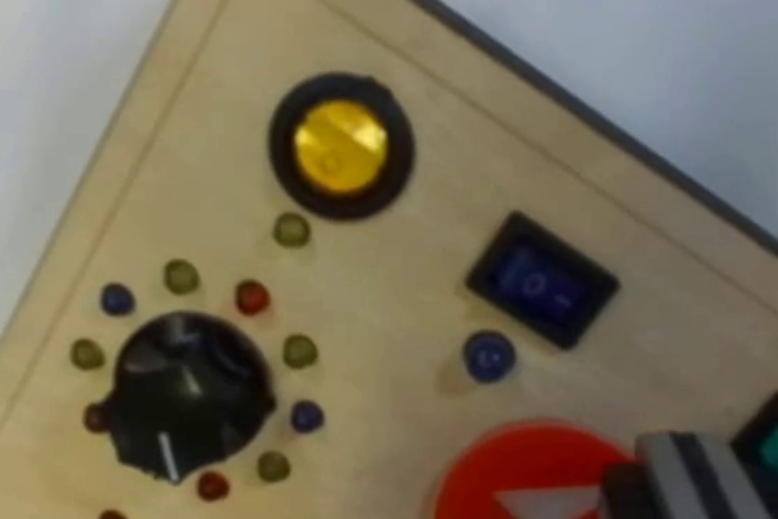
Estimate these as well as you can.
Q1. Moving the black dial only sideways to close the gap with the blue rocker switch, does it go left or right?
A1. right

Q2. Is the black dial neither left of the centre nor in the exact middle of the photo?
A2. no

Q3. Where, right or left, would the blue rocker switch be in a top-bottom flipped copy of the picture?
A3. right

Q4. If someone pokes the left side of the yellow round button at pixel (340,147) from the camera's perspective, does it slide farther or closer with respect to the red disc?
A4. closer

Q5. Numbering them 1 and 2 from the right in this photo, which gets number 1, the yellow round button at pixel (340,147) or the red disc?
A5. the red disc

